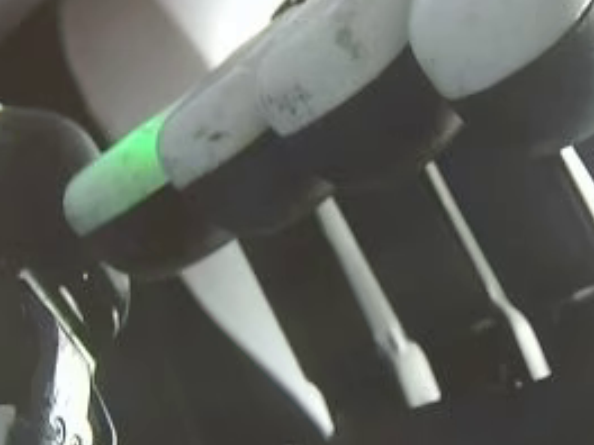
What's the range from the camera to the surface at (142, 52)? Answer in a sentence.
The camera is 47.7 cm from the surface at (142, 52).

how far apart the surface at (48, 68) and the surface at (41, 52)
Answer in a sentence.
I get 1.1 cm.

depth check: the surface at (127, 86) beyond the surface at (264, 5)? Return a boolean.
true

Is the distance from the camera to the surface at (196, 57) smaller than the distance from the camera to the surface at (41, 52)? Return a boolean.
true

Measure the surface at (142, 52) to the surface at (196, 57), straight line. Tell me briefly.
Roughly 4.5 cm.

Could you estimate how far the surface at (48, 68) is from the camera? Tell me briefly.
Estimated at 54.9 cm.

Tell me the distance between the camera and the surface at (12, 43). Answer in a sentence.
I'd say 55.9 cm.

